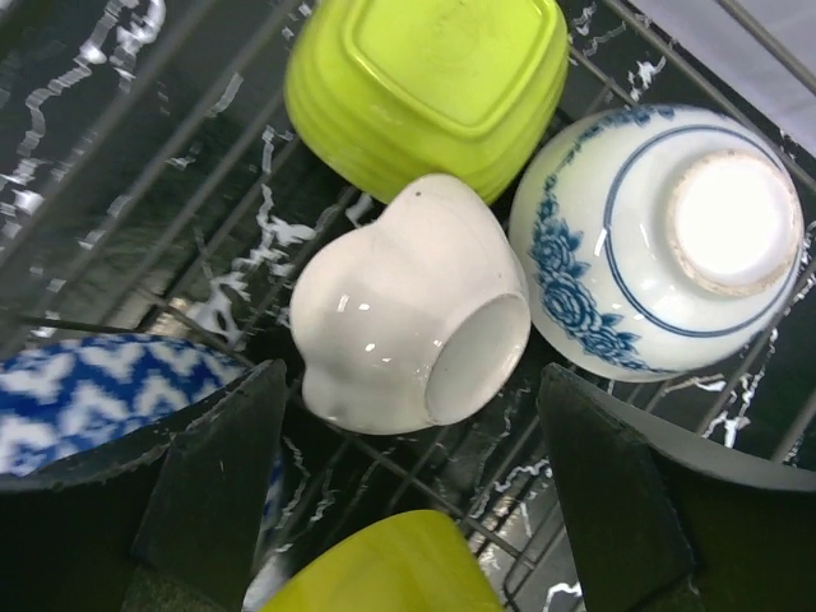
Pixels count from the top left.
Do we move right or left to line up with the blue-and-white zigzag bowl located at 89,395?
left

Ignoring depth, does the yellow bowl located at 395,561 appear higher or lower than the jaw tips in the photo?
lower

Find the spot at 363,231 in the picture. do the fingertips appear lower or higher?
lower

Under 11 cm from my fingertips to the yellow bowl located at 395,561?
yes

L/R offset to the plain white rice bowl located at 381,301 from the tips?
left by 0.7 cm

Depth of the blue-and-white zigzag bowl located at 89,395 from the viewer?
roughly 12.7 cm

